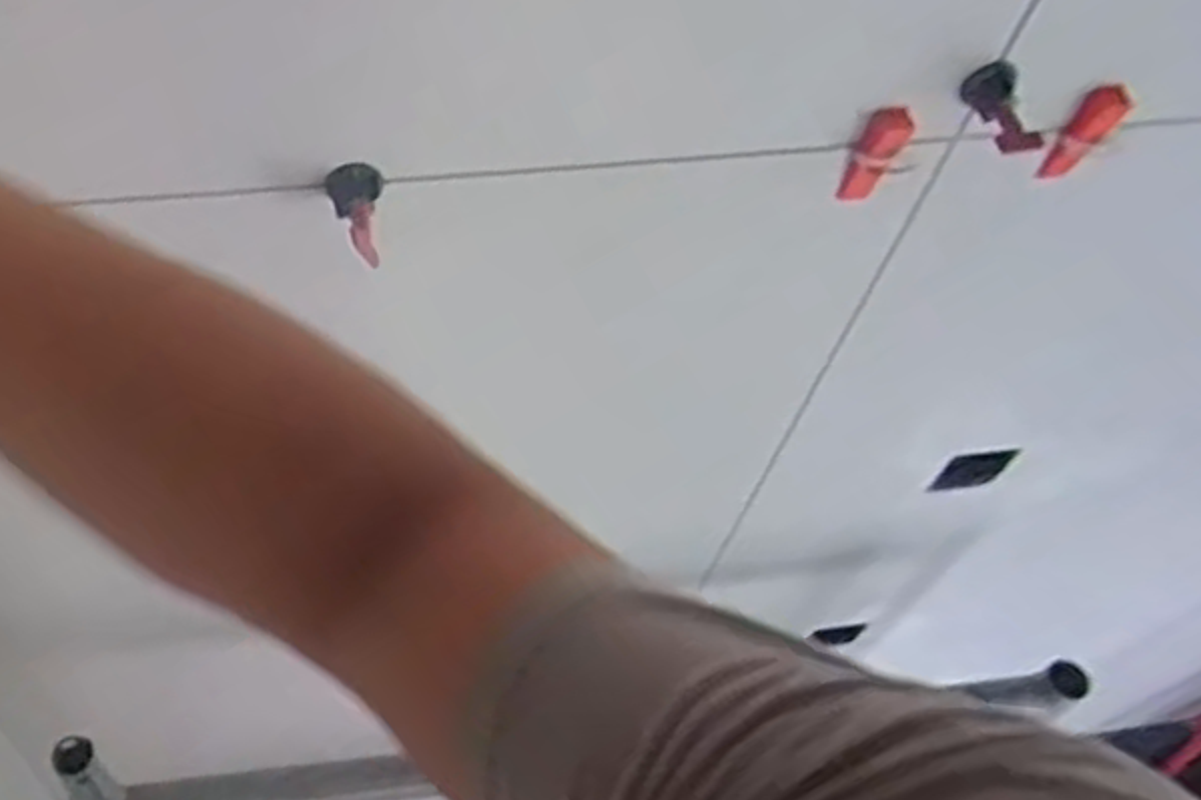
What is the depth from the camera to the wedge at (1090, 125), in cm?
72.9
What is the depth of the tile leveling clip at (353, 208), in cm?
67.3
